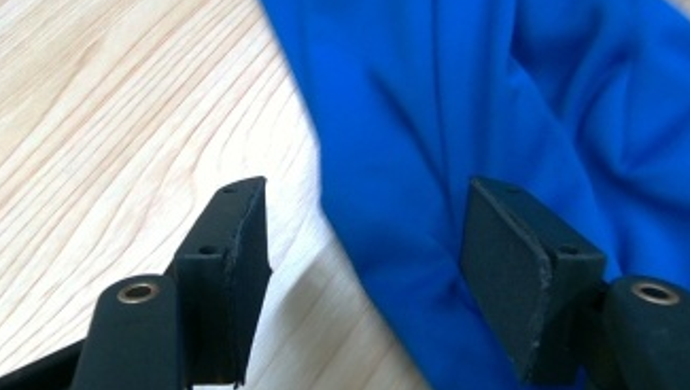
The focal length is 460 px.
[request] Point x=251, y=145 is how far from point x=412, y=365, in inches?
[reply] It comes to 3.0in.
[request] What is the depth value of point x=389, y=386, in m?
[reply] Point x=389, y=386 sits about 0.103m away.
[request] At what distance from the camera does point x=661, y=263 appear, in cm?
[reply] About 9.5cm from the camera.
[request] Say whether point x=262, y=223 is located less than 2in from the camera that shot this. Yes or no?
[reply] No
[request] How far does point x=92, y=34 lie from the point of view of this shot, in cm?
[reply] Close to 16.7cm.
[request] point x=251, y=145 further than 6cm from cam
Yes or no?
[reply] Yes
